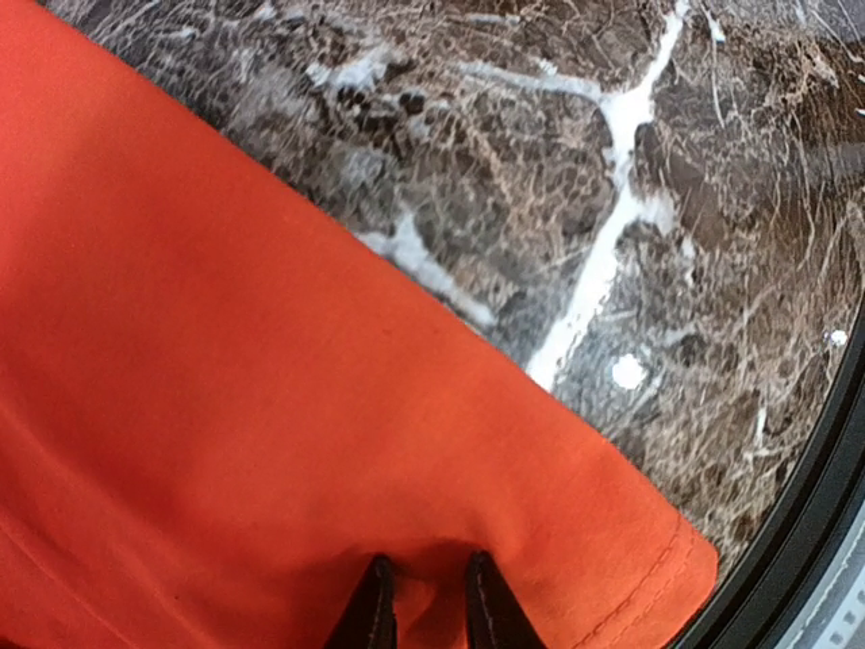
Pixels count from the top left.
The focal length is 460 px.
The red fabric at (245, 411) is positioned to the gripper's left.
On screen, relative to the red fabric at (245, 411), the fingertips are lower.
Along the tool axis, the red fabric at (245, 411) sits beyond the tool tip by 6 mm.
